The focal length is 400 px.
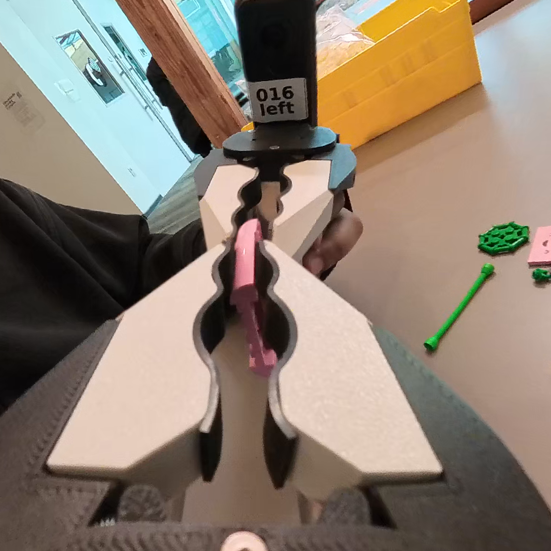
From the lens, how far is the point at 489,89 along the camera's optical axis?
0.46 meters

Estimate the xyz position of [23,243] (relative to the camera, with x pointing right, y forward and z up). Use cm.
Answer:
(-22.4, 34.1, 2.8)

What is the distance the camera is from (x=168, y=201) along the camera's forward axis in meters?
4.50

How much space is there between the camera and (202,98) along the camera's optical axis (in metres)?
1.89

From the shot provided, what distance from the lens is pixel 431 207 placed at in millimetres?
350

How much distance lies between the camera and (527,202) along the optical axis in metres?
0.29

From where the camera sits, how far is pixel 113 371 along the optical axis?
0.258 feet

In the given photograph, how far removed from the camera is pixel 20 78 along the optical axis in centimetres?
334.9

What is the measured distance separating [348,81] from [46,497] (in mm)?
517

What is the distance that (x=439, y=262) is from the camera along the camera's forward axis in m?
0.29

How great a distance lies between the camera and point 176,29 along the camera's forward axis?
1.73 metres

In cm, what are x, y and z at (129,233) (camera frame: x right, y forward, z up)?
(-17.2, 45.7, 4.9)

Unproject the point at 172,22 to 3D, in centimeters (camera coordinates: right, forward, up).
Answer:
(-45.0, 171.6, 108.6)
